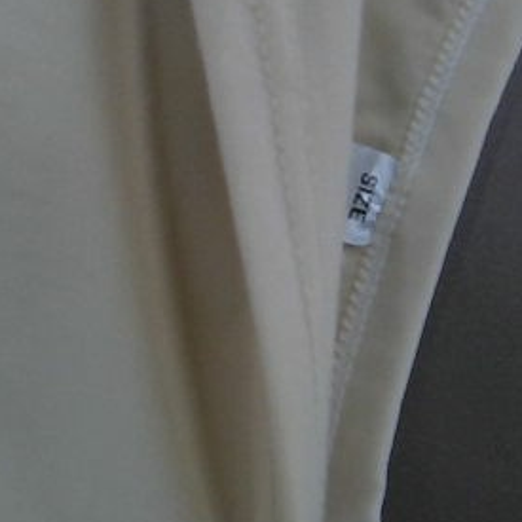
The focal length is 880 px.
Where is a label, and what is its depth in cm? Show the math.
Location: (372, 169)
Opposite edges: (365, 245), (374, 150)
Size in pixels = sqrt((374 - 365)^2 + (245 - 150)^2) = 95 px
Actual size: about 2.0 cm
Distance from the camera = focal length * actual size / size in pixels = 880 * 2.0 / 95 = 18.5 cm
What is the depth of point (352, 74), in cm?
17.6
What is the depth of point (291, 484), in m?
0.16
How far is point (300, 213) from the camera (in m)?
0.17
